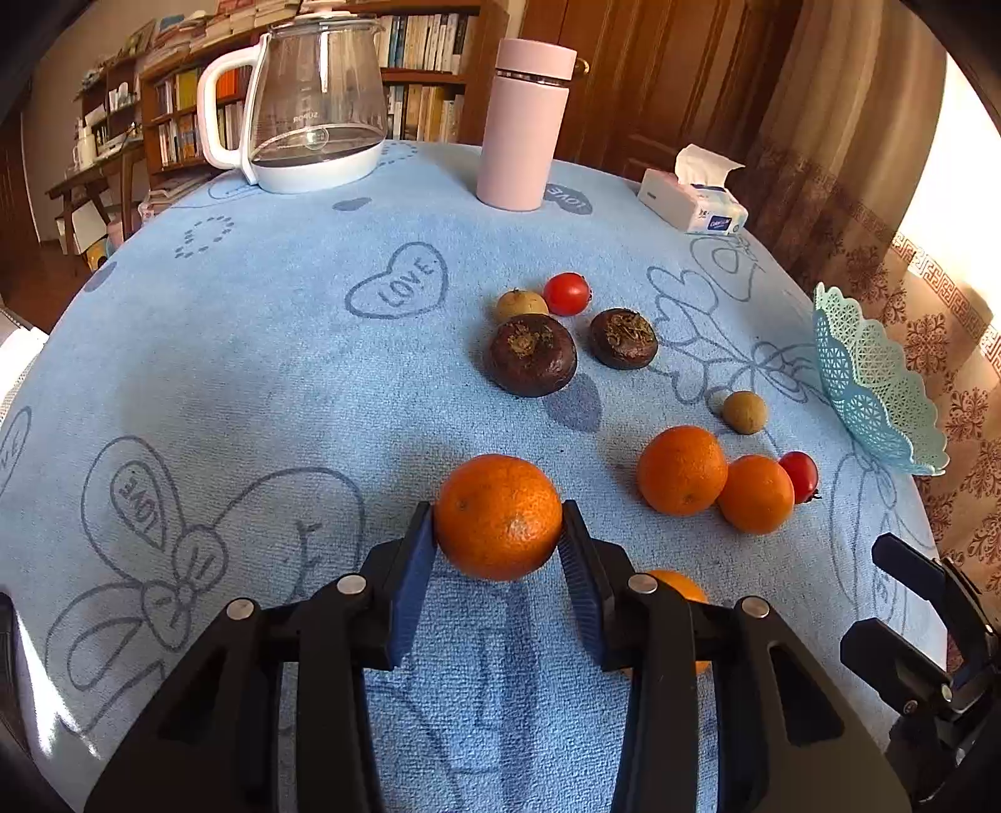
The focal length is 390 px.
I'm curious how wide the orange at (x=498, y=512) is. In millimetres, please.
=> 37 millimetres
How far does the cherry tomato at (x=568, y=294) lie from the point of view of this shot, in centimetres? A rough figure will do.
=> 21 centimetres
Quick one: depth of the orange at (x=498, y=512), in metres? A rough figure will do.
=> 0.10 metres
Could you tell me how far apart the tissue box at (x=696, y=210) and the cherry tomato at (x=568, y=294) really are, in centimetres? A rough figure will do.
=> 27 centimetres
